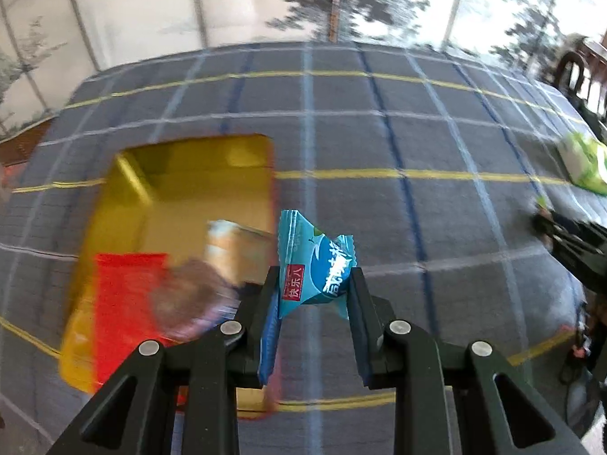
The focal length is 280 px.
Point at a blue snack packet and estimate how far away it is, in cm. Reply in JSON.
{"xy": [314, 266], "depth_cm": 11.0}
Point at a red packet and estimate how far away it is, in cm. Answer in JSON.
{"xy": [124, 298], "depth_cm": 14.6}
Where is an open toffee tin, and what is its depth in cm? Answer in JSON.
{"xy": [147, 187], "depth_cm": 27.4}
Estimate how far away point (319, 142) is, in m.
0.32
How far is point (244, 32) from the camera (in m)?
0.85
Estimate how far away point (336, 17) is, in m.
0.81
